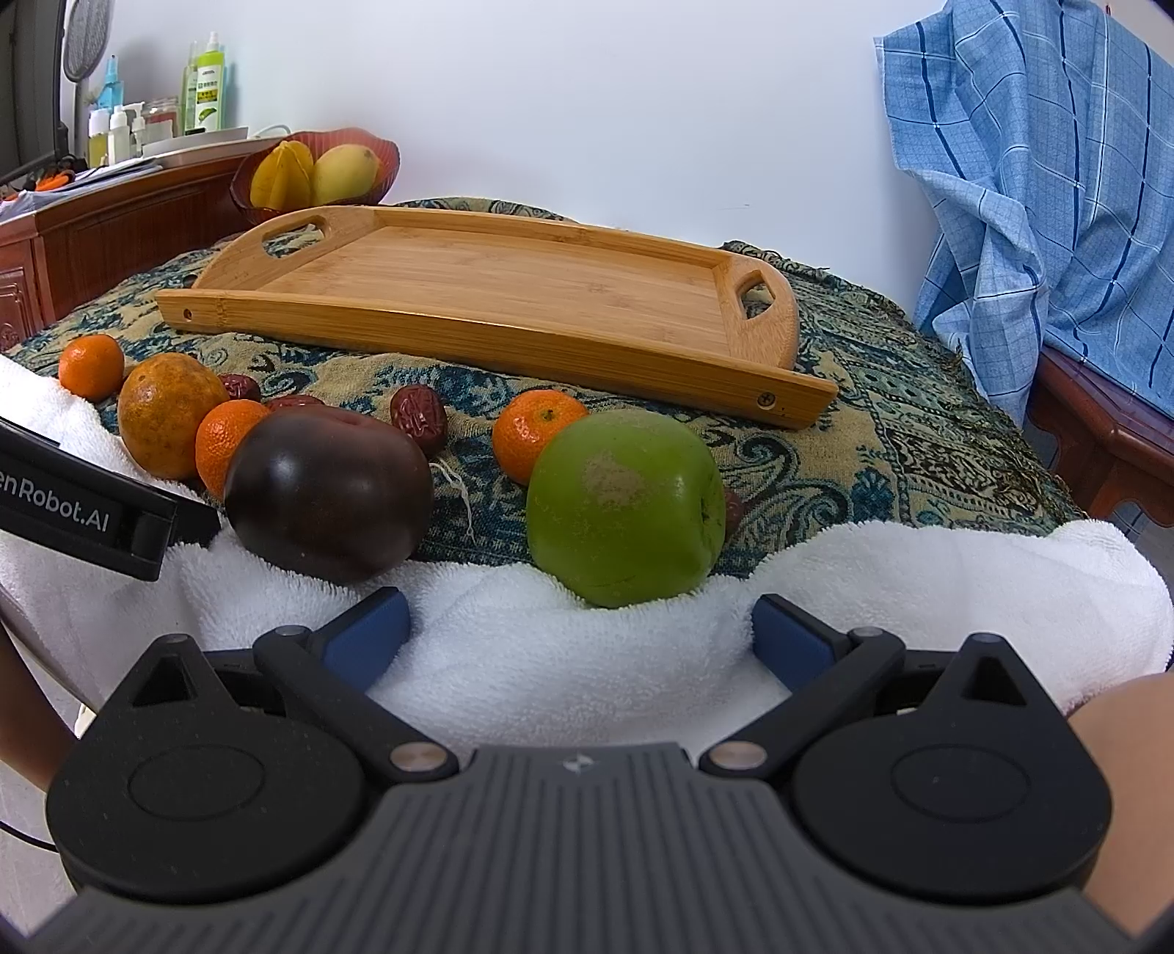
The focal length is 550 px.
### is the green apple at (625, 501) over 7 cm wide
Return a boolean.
false

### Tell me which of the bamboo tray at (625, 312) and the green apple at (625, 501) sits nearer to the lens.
green apple

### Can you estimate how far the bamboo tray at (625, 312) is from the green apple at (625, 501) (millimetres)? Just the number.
201

